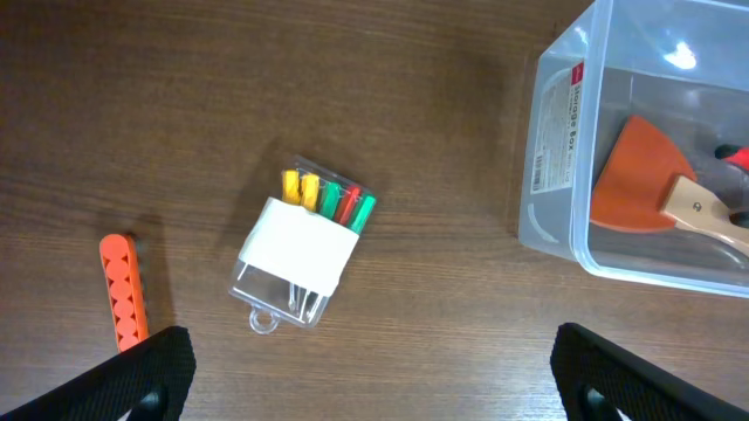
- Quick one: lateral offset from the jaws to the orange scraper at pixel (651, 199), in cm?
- The left/right displacement of the orange scraper at pixel (651, 199) relative to the tool tip is 22.7 cm to the right.
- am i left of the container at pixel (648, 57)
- yes
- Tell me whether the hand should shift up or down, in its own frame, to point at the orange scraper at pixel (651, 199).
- For pointing at the orange scraper at pixel (651, 199), the required vertical shift in the end effector's frame is down.
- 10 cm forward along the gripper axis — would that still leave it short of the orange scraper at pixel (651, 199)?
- yes
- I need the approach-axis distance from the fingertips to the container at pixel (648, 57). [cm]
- The approach-axis offset between the TCP and the container at pixel (648, 57) is 25.4 cm.
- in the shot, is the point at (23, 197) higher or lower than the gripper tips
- The point at (23, 197) is higher in the shot.
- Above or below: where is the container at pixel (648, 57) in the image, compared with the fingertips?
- In the image, the container at pixel (648, 57) is above the fingertips.
